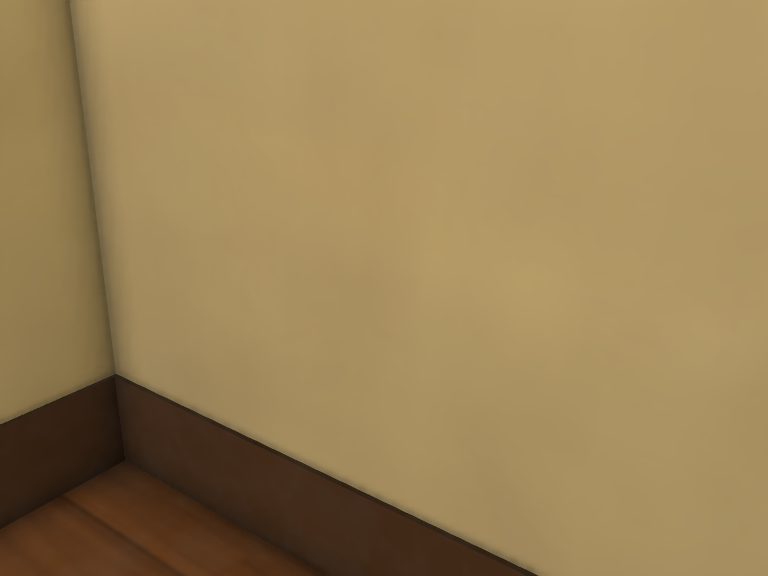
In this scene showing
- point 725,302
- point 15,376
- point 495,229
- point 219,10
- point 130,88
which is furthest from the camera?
point 15,376

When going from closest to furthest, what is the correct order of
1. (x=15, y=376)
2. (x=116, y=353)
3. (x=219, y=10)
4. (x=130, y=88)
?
(x=219, y=10)
(x=130, y=88)
(x=15, y=376)
(x=116, y=353)

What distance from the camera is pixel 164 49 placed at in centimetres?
55.7

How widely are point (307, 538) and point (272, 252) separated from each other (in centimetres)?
25.3

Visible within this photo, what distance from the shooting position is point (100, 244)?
68.5 cm

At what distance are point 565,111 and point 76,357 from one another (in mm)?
523

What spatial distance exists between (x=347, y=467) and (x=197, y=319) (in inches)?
7.30

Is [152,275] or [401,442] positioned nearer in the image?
[401,442]

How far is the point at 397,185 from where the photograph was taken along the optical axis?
1.531ft

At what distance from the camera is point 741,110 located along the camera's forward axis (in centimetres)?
34.0

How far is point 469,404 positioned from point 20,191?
0.417 meters

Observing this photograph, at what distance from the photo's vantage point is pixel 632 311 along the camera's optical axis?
399 mm

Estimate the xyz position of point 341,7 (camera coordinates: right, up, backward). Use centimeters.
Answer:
(-2.7, 17.5, -45.2)

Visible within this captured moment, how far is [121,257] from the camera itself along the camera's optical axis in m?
0.671

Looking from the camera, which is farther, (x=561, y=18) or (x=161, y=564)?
(x=161, y=564)

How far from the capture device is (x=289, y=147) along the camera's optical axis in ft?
1.677

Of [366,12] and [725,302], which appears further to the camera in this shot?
[366,12]

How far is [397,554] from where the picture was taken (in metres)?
0.561

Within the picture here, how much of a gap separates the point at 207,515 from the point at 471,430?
32.6 cm

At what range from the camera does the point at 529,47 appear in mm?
390

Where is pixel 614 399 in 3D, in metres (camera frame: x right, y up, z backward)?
(0.134, -0.065, -0.421)

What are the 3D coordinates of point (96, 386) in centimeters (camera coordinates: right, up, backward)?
(-28.4, -9.7, -71.5)

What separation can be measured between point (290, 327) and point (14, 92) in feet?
0.973
